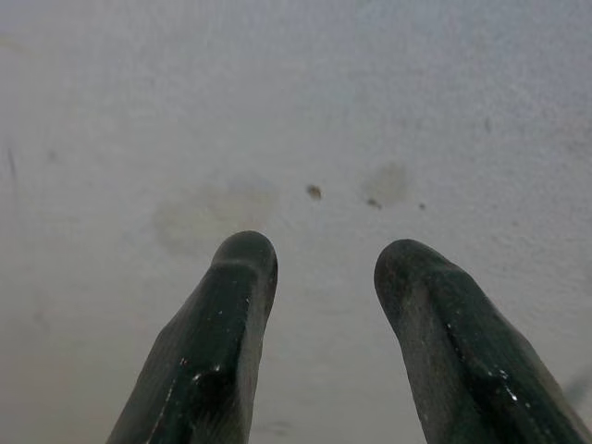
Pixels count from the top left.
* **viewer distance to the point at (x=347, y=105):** 19.8 cm
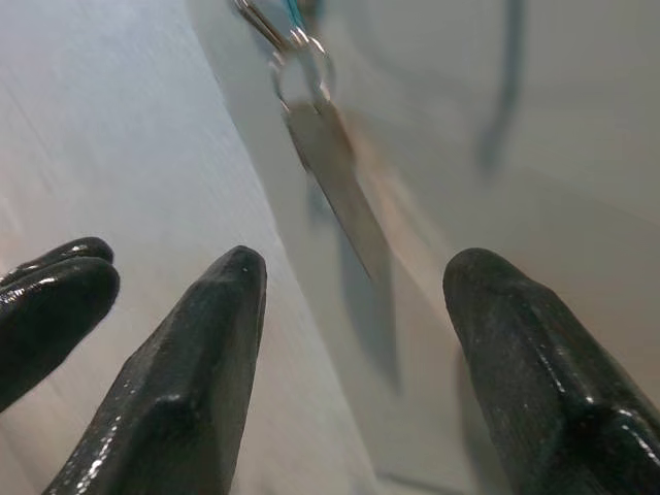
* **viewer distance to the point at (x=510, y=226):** 11.1 cm
